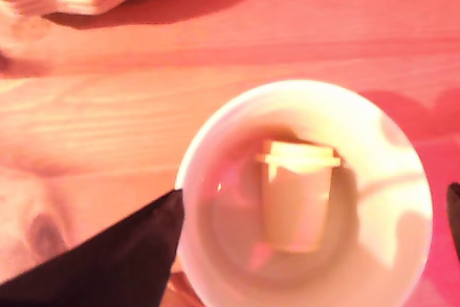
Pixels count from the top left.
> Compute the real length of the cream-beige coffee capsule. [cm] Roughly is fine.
4 centimetres.
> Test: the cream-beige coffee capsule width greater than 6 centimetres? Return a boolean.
False
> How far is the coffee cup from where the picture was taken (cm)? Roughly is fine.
17 centimetres.
